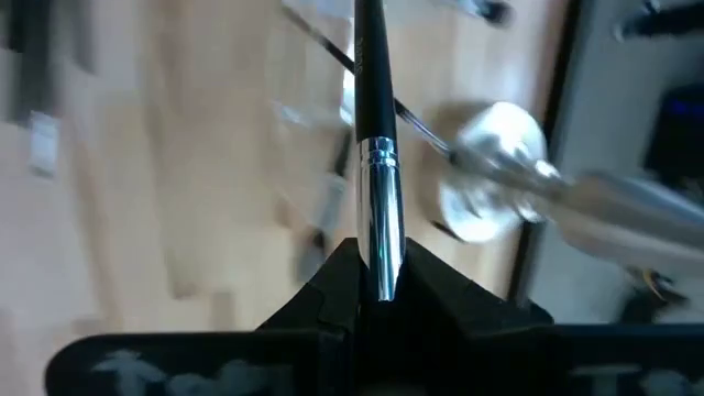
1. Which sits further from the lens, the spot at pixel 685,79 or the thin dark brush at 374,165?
The spot at pixel 685,79.
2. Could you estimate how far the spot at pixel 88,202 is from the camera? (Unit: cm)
21.8 cm.
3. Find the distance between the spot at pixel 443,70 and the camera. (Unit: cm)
30.3 cm.
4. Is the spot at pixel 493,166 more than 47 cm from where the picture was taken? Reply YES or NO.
NO.
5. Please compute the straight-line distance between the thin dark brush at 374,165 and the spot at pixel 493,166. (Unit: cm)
24.2 cm.
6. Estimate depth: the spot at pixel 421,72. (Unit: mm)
294 mm.
